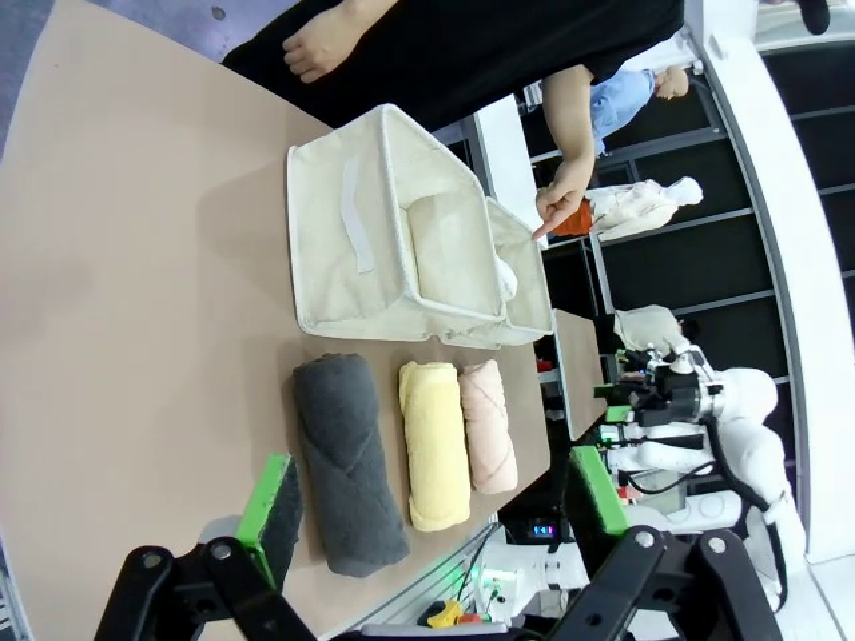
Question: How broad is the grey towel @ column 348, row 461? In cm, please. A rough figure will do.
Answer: Probably around 8 centimeters.

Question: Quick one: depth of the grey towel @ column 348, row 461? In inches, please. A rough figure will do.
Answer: 16 inches, roughly.

